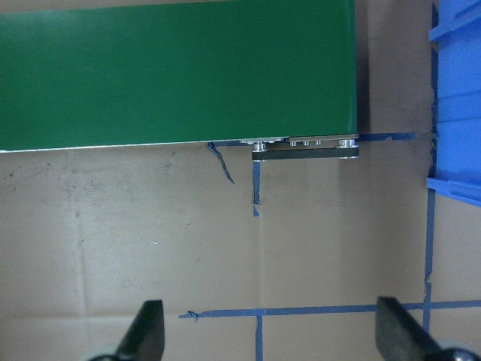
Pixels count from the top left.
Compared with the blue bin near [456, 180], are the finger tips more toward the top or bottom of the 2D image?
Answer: bottom
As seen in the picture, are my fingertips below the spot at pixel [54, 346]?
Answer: no
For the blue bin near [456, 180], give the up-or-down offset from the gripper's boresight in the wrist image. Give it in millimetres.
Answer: 35 up
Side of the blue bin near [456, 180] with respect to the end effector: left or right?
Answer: right
